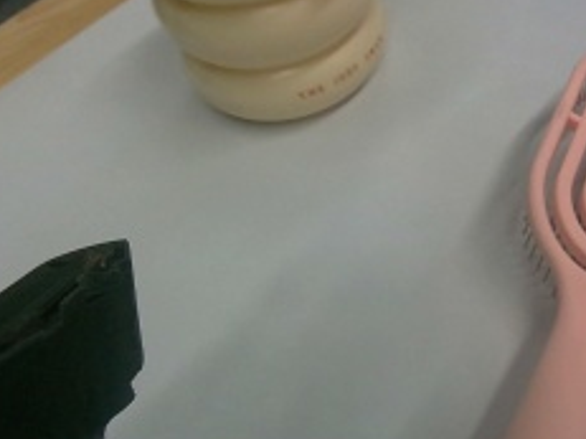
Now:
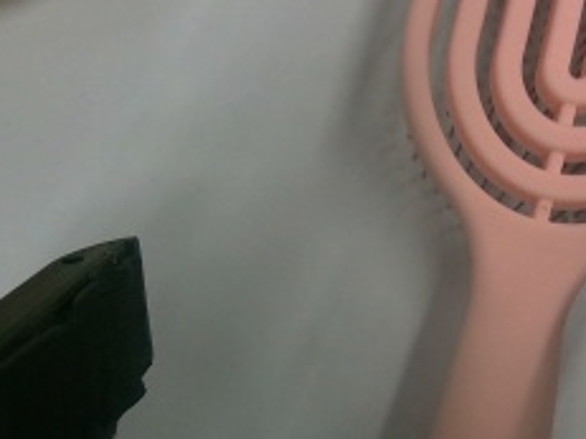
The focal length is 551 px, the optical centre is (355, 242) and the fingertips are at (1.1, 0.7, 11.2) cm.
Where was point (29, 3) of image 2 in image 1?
[294, 134]
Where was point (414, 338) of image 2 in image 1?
[508, 367]
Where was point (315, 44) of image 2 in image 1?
[466, 179]
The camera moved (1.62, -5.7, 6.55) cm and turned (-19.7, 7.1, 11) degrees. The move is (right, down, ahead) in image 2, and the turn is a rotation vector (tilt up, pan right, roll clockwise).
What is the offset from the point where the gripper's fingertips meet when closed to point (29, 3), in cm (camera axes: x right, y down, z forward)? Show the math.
In image 1: (294, 134)
Lens distortion: small
Without the rotation = (294, 134) rotated by (19.7, -7.1, -11) degrees = (166, -67)
Disparity in x = 166 - 29 = 137 px
Pixels from centre = 166 - 355 = -189 px
Depth = (focal length * move right - pixels from centre * move ahead) / disparity = (551 * 1.62 - (-189) * 6.55) / 137 = (892.62 - (-1237.95)) / 137 = 2130.57 / 137 = 15.6 cm
Right of the camera ≈ -9.4 cm
Down from the camera ≈ -6.8 cm
From the fingertips = (right, down, depth) - fingertips = (-9.4, -6.8, 15.6) - (1.1, 0.7, 11.2) = (-10.5, -7.5, 4.4) cm
Between the fingers? no
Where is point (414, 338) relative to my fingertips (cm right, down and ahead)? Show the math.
In image 1: (508, 367)
Lens distortion: small
Without the rotation = (508, 367) rotated by (19.7, -7.1, -11) degrees = (437, 151)
Disparity in y = 151 - 338 = -187 px
Pixels from centre = 151 - 242 = -91 px
Depth = (focal length * move down - pixels from centre * move ahead) / disparity = (551 * (-5.7) - (-91) * 6.55) / (-187) = (-3140.7 - (-596.05)) / (-187) = -2544.65 / (-187) = 13.6 cm
Right of the camera = (x - centre x) * depth / focal length = (414 - 355) * 13.6 / 551 = 1.5 cm
Down from the camera = (y - centre y) * depth / focal length = (338 - 242) * 13.6 / 551 = 2.4 cm
From the fingertips = (right, down, depth) - fingertips = (1.5, 2.4, 13.6) - (1.1, 0.7, 11.2) = (0.4, 1.7, 2.4) cm
Between the fingers? no
